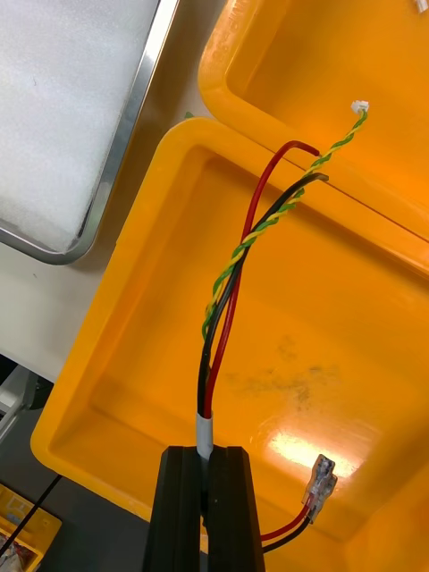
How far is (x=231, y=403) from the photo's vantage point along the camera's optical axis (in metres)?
0.324

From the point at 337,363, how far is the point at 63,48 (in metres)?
0.318

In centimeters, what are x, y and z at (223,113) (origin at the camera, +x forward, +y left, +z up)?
(18.9, -0.9, 9.3)

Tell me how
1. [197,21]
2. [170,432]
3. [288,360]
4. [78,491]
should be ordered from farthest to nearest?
[78,491] → [170,432] → [288,360] → [197,21]

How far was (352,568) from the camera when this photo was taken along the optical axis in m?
0.333

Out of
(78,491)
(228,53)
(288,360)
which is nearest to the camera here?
(228,53)

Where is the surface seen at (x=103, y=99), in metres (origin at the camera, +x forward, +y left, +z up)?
(0.250, 0.074, 0.133)

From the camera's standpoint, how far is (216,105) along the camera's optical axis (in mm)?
189

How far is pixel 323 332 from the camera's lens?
0.290m

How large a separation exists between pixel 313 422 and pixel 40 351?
267 mm

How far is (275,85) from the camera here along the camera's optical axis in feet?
0.780

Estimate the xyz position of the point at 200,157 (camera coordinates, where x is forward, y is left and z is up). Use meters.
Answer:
(0.215, 0.004, 0.078)

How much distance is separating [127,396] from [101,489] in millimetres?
80

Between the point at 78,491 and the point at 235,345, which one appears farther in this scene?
the point at 78,491

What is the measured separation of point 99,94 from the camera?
0.250 meters

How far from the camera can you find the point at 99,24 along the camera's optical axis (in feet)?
0.778

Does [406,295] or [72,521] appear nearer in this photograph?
[406,295]

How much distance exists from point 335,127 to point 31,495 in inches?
70.92

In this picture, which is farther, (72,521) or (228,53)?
(72,521)

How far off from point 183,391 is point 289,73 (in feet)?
0.885

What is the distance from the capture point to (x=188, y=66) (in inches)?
9.58

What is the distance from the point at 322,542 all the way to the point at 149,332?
0.907ft

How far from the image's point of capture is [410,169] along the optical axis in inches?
9.54
